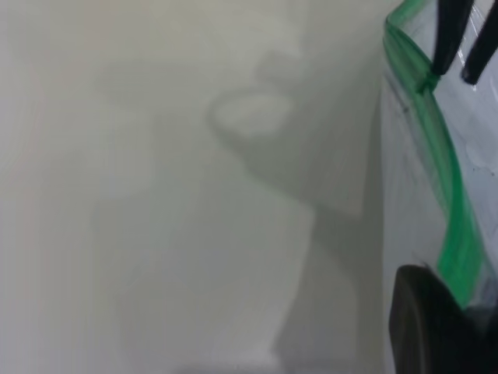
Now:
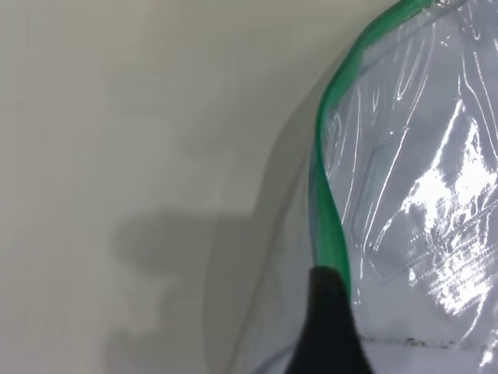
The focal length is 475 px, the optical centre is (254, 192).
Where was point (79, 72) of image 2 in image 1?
[23, 317]
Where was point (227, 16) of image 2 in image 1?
[156, 219]
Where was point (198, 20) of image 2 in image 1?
[129, 231]
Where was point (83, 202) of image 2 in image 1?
out of view
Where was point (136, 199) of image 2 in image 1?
out of view
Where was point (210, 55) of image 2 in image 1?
[147, 260]
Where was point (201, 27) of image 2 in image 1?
[133, 237]
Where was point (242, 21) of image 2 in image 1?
[171, 219]
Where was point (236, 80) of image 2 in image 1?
[178, 276]
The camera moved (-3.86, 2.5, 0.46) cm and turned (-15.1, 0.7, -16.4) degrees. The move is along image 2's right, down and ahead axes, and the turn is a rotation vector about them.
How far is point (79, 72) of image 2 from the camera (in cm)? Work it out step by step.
Same point in image 1: (23, 317)
Lens distortion: small
Corrected for the turn = (23, 317) rotated by (15.1, -0.7, 16.4) degrees = (11, 121)
Shift in x = 11 - 79 = -68 px
Pixels from centre = 11 - 254 = -243 px
Depth = (focal length * move right - pixels from centre * move ahead) / shift = (475 * (-3.86) - (-243) * 0.46) / (-68) = (-1833.5 - (-111.78)) / (-68) = -1721.72 / (-68) = 25.3 cm
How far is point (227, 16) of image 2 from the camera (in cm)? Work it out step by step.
Same point in image 1: (156, 219)
Lens distortion: small
Corrected for the turn = (156, 219) rotated by (15.1, -0.7, 16.4) degrees = (162, 63)
Shift in x = 162 - 227 = -65 px
Pixels from centre = 162 - 254 = -92 px
Depth = (focal length * move right - pixels from centre * move ahead) / shift = (475 * (-3.86) - (-92) * 0.46) / (-65) = (-1833.5 - (-42.32)) / (-65) = -1791.18 / (-65) = 27.6 cm
